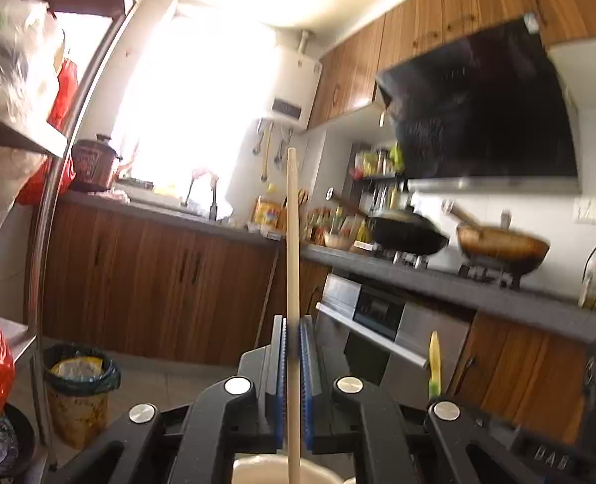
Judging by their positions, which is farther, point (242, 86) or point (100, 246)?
point (242, 86)

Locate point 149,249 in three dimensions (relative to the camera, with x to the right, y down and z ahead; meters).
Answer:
(-0.649, 0.029, 1.236)

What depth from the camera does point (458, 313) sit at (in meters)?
0.581

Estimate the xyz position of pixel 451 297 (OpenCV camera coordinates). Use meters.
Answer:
(0.320, 0.113, 0.576)

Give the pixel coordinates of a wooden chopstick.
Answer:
(293, 243)

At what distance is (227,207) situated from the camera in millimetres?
1841

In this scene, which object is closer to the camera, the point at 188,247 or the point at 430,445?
the point at 430,445

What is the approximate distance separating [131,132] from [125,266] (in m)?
1.044

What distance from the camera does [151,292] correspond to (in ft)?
4.110

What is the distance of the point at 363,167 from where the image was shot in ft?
5.663

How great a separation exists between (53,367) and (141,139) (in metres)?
1.542

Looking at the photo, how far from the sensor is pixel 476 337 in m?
0.521

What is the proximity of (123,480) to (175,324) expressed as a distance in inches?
55.77

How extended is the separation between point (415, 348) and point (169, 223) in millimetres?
1090

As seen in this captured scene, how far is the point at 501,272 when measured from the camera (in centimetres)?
72.9

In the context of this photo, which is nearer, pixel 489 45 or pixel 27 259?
pixel 489 45

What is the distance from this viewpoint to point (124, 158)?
5.614ft

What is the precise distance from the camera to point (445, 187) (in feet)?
4.232
